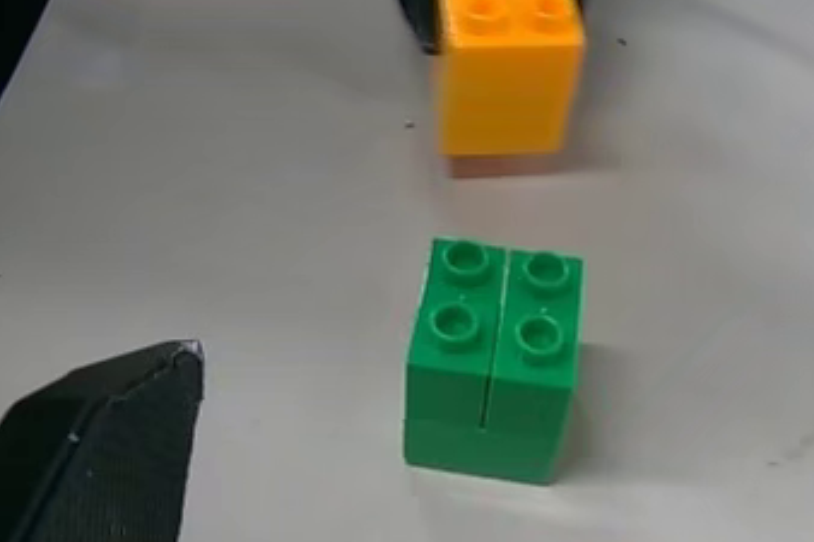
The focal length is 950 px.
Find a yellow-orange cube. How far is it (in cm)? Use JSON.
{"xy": [514, 37], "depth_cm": 21.2}
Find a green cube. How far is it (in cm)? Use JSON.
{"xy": [466, 275], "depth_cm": 17.4}
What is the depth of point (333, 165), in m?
0.244
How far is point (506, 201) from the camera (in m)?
0.238
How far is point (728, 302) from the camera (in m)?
0.221
